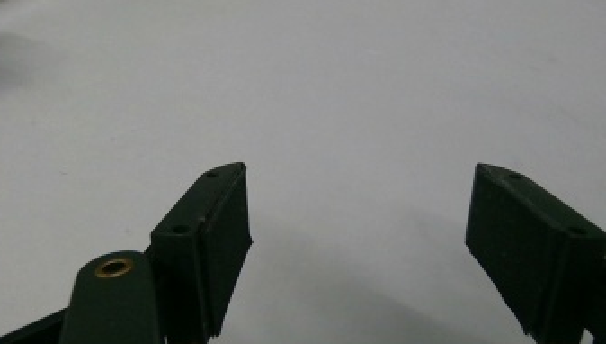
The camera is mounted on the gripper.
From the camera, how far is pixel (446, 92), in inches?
~7.5 inches
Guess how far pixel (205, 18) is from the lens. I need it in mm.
~279 millimeters
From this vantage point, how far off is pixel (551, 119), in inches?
~6.7 inches
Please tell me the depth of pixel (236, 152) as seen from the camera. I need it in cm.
~17.7 centimeters
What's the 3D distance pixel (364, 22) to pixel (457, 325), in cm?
~19.9 centimeters
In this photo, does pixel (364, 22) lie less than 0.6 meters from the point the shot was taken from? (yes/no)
yes
